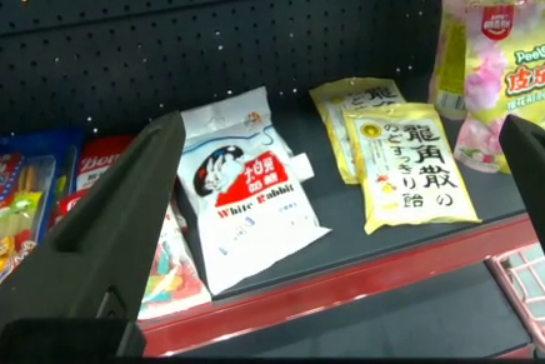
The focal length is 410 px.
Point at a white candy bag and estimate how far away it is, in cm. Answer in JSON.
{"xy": [258, 220], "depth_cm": 45.0}
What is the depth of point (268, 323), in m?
0.45
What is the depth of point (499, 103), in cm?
47.0
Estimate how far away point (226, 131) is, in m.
0.51
